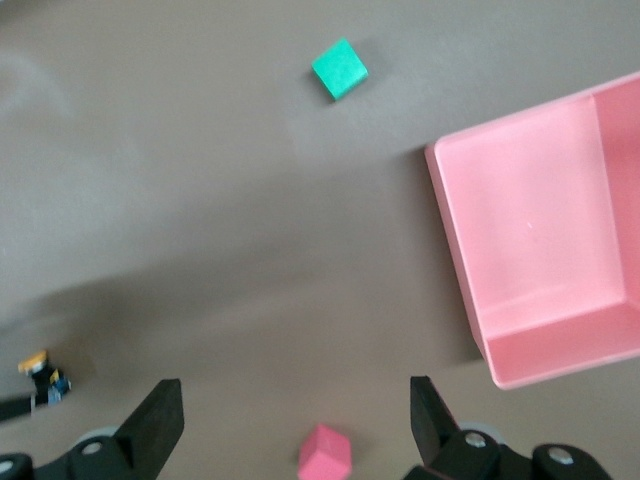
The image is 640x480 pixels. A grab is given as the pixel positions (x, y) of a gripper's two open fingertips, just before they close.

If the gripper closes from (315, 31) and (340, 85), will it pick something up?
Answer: No

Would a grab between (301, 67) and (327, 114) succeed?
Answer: No

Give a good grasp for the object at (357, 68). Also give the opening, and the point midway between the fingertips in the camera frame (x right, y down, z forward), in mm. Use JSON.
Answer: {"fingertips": [[317, 90], [363, 54]], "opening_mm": 71, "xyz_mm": [22, -211, 484]}

